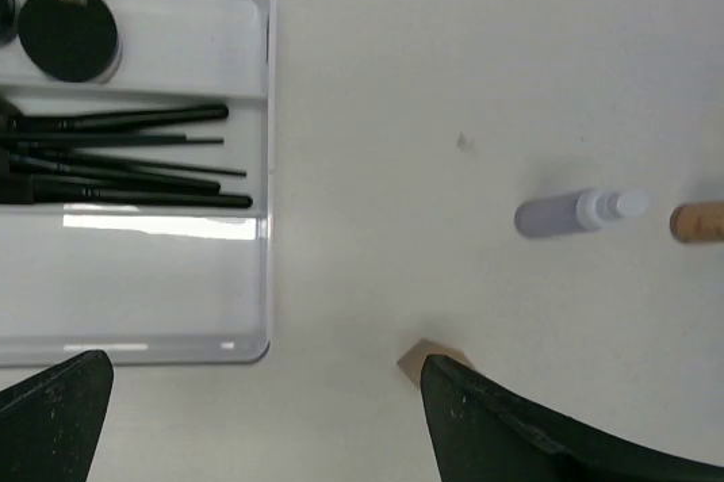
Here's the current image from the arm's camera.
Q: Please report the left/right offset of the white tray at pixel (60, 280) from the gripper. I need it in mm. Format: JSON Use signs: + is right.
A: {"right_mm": -158}
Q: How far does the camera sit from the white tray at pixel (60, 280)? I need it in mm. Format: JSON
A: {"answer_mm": 380}
